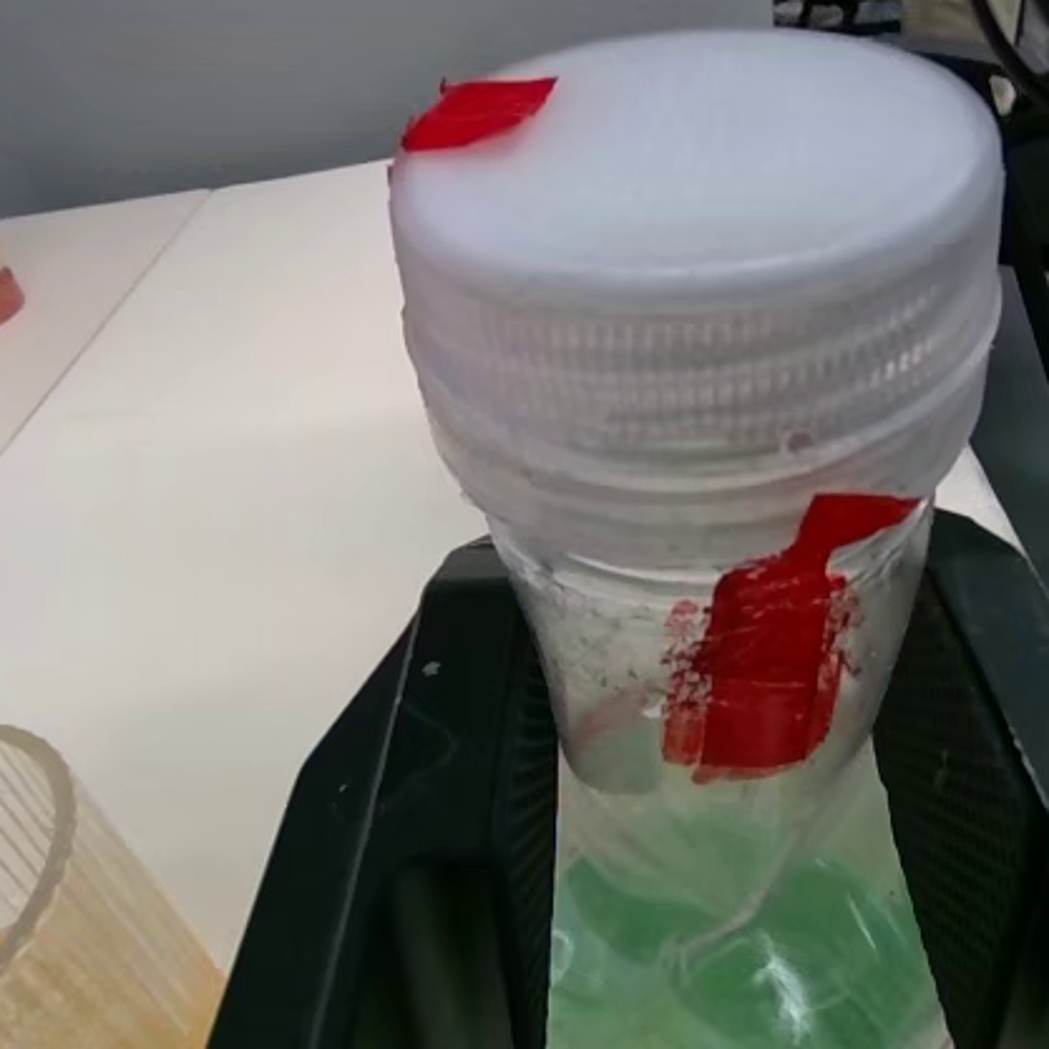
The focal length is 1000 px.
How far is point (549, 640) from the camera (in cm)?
6.9
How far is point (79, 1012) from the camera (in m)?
0.143
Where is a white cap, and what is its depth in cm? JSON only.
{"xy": [750, 232], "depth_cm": 5.4}
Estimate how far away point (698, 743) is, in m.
0.069
